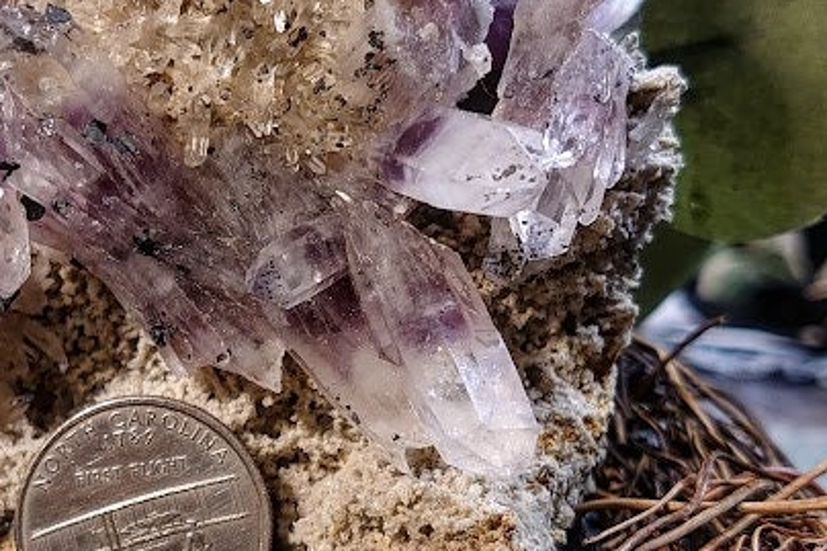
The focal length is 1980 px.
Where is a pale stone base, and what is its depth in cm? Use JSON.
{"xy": [310, 453], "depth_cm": 20.4}
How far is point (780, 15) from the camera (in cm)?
22.2
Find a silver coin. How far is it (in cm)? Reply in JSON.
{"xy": [144, 515], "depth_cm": 19.4}
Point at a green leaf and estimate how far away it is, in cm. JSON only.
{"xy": [768, 35], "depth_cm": 22.4}
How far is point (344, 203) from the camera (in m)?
0.193
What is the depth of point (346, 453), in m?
0.202
